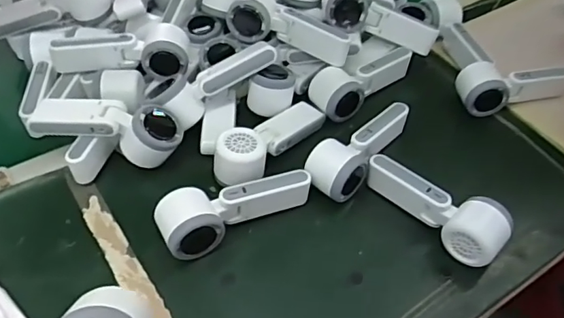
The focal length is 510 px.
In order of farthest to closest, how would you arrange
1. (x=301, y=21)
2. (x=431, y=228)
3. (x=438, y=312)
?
(x=301, y=21)
(x=431, y=228)
(x=438, y=312)

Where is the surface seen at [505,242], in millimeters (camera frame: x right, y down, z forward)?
(228, 85, 504)

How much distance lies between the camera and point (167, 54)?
0.656 metres

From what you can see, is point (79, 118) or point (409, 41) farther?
point (409, 41)

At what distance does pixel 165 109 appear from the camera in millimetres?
592

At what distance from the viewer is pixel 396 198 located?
573 millimetres

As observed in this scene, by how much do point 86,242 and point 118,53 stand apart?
0.825ft

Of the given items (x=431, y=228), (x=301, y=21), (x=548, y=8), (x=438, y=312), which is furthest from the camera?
(x=548, y=8)

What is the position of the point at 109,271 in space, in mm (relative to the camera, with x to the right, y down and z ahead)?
(-175, 114, 517)

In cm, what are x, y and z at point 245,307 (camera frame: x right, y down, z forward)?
(-3.5, 14.6, 49.5)

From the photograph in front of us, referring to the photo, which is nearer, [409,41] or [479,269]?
[479,269]

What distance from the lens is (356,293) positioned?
50.7 cm

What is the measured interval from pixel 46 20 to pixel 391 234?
21.39 inches

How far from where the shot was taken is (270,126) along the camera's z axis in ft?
2.021

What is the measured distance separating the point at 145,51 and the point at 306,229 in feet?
0.987

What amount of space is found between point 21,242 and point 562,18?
0.878 metres

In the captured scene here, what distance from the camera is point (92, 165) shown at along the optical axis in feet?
1.941

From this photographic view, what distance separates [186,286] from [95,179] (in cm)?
17.8

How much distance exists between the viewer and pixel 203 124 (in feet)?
2.053

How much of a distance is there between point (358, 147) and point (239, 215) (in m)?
0.161

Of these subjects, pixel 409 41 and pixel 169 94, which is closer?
pixel 169 94

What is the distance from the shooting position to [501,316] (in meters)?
1.205

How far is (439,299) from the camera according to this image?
0.506 metres
